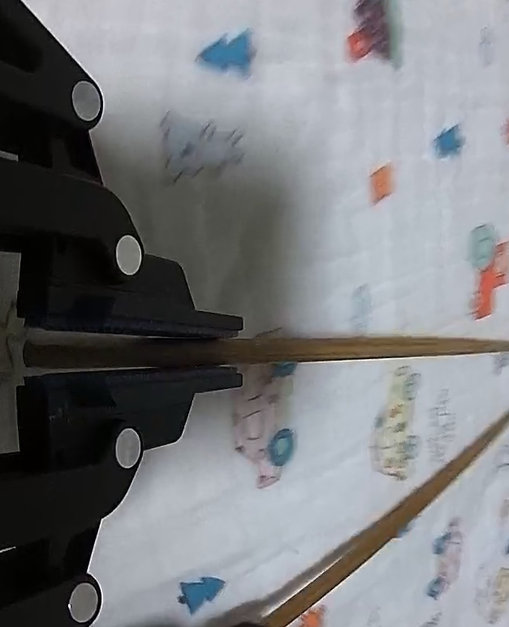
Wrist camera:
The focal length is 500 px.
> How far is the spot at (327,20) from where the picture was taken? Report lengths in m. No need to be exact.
0.16 meters
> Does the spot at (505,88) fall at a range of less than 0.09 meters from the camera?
no
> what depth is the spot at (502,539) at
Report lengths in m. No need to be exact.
0.27 meters
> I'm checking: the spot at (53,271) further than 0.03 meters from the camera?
yes
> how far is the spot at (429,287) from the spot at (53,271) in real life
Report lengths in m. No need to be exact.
0.17 meters
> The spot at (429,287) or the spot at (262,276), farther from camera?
the spot at (429,287)
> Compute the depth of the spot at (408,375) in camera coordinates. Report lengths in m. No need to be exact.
0.20 meters
